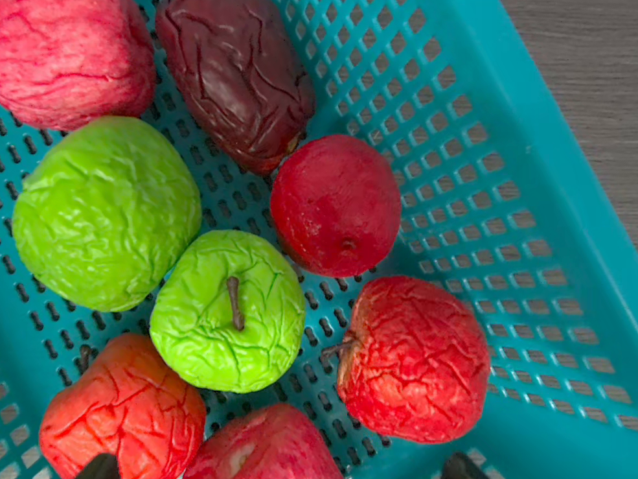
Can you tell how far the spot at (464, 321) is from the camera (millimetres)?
~182mm.
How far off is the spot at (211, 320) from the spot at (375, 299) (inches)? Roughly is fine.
~3in.
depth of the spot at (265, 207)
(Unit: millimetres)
~224mm.
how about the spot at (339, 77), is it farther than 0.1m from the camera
Yep.
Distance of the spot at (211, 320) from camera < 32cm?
Yep.
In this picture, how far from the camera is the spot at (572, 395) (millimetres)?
~172mm.
